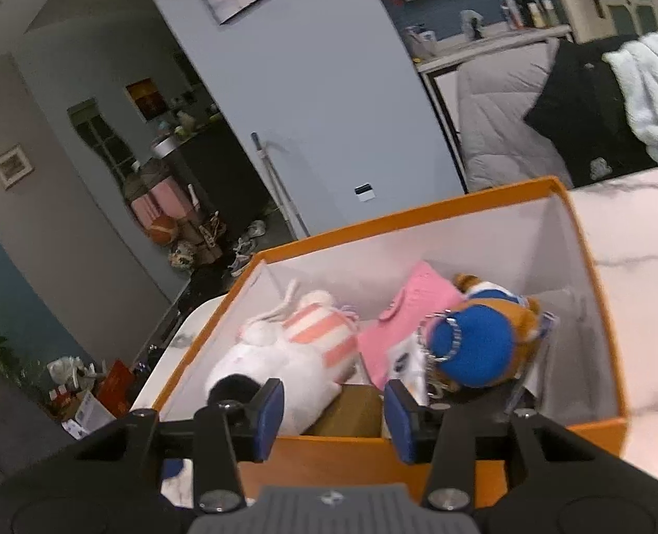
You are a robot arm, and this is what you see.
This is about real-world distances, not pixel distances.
need distance the spot at 204,135 to the spot at 495,266
=> 316 centimetres
Give the depth of the spot at 410,98 relative to the camera.
=> 161 centimetres
I want to know how far the spot at 289,222 is from the camera.
=> 196 centimetres
How distant is the spot at 202,450 from the spot at 20,272?
=> 230 centimetres
which one closer to camera, the spot at 28,149 or the spot at 495,266?
=> the spot at 495,266
Which is closer to the camera if you compare the spot at 20,272 and the spot at 204,135?
=> the spot at 20,272
Camera distance of the spot at 202,450?
=> 7 centimetres
